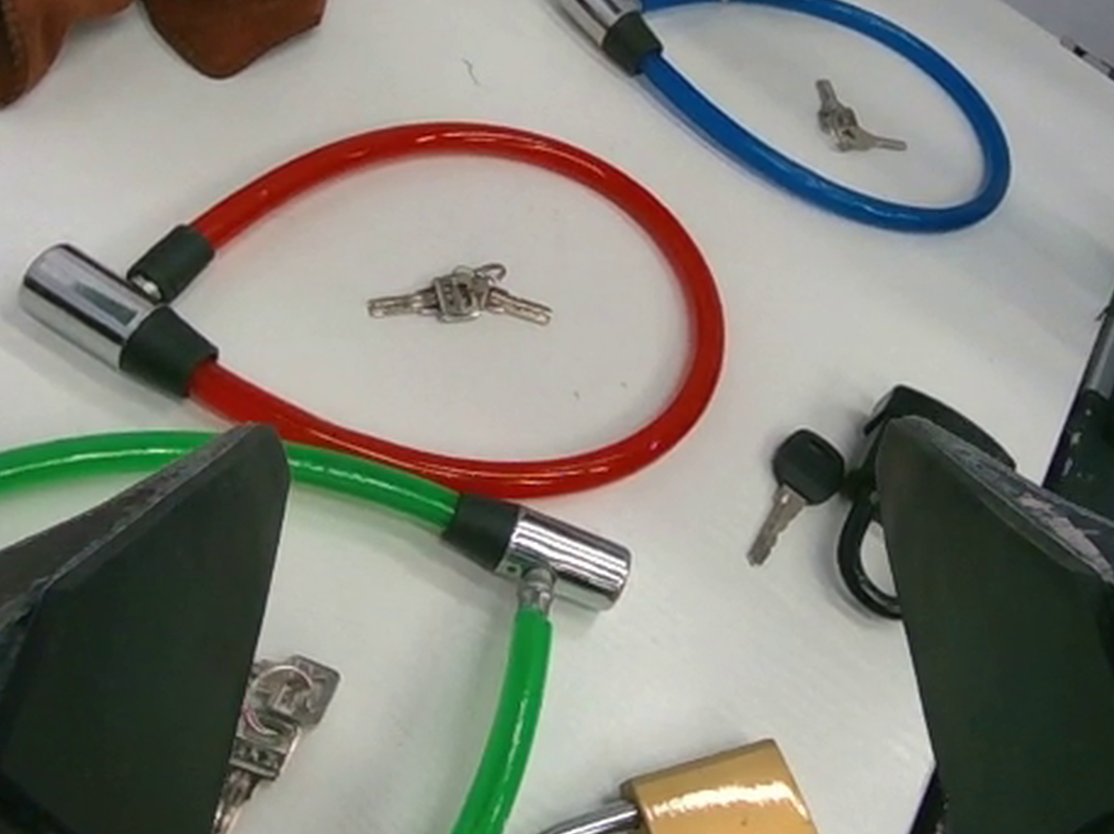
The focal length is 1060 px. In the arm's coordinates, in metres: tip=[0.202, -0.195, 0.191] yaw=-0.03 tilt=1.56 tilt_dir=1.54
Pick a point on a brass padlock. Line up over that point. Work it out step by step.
Brass padlock: at (718, 820)
Spot straight below the gripper: (384, 786)
Offset right in the image ~ 0.093 m
Offset up in the image ~ -0.006 m
Image right, in the arm's axes = (cos(yaw), sin(yaw)) = (cos(-0.03), sin(-0.03)) = (1.000, -0.030)
Image up, in the arm's axes = (-sin(yaw), cos(yaw)) = (0.030, 1.000)
Move = offset right * image right + offset up * image up = 0.093 * (1.000, -0.030) + (-0.006) * (0.030, 1.000) = (0.093, -0.009) m
New position = tip + move = (0.202, -0.195) + (0.093, -0.009) = (0.295, -0.204) m
Length of the move = sqrt(0.093**2 + (-0.009)**2) = 0.093 m
Already lined up (within 0.02 m)? 0.093 >= 0.02, so no
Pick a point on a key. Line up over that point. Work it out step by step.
Key: at (803, 460)
Spot straight below the gripper: (384, 786)
Offset right in the image ~ 0.143 m
Offset up in the image ~ 0.125 m
Image right, in the arm's axes = (cos(yaw), sin(yaw)) = (cos(-0.03), sin(-0.03)) = (1.000, -0.030)
Image up, in the arm's axes = (-sin(yaw), cos(yaw)) = (0.030, 1.000)
Move = offset right * image right + offset up * image up = 0.143 * (1.000, -0.030) + 0.125 * (0.030, 1.000) = (0.147, 0.121) m
New position = tip + move = (0.202, -0.195) + (0.147, 0.121) = (0.349, -0.074) m
Length of the move = sqrt(0.147**2 + 0.121**2) = 0.190 m
Already lined up (within 0.02 m)? 0.190 >= 0.02, so no
